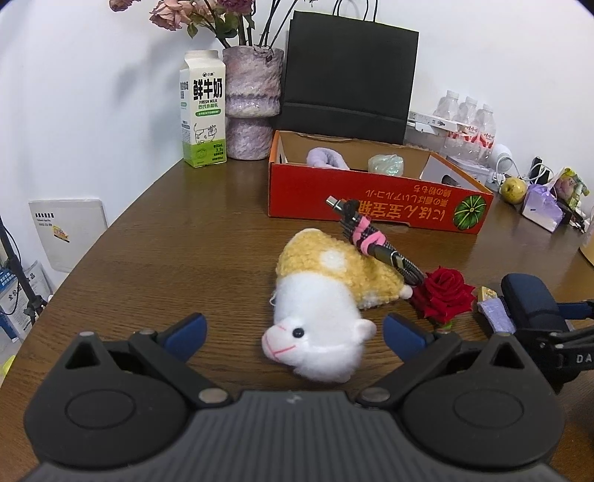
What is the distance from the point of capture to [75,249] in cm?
79.8

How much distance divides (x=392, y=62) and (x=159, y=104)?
55.0 centimetres

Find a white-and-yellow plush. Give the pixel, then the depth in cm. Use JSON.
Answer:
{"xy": [327, 297], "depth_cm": 16.8}

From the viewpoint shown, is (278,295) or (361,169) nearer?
(278,295)

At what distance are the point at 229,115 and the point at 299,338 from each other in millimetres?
480

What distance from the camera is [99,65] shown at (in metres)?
0.481

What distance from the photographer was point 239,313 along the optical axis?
8.42 inches

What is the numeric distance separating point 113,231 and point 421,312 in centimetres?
35.8

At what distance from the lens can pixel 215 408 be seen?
0.182 feet

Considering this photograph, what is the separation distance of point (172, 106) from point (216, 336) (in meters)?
0.617

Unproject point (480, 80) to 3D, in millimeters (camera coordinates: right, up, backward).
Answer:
(492, 442, -512)

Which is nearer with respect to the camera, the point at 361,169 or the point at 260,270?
the point at 260,270

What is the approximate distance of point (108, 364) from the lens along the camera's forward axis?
0.209ft

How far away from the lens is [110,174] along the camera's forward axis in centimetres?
66.6

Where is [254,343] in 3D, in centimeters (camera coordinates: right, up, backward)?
(-3.0, -7.0, -19.1)

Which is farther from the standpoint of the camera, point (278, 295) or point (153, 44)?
point (153, 44)

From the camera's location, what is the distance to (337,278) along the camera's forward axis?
0.184 meters

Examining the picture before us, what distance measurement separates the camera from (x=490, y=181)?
0.617 meters
